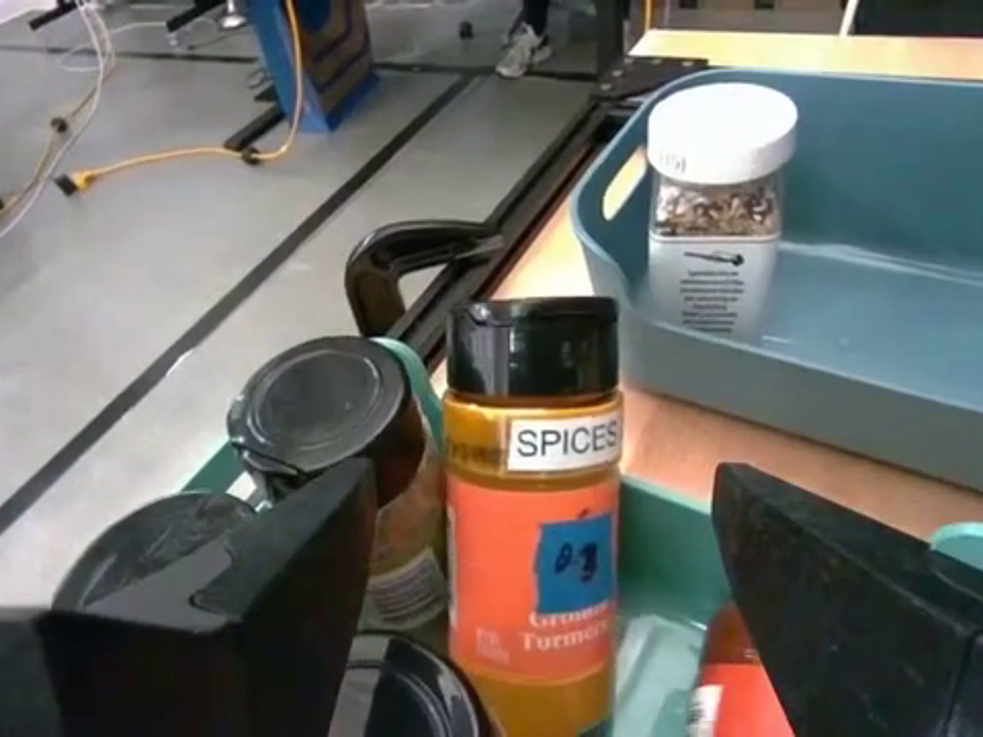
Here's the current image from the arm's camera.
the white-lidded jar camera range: 21.2 centimeters.
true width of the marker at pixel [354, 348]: Not in the image.
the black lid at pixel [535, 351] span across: 2.3 centimeters.
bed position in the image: No bed in this image.
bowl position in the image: Not found.
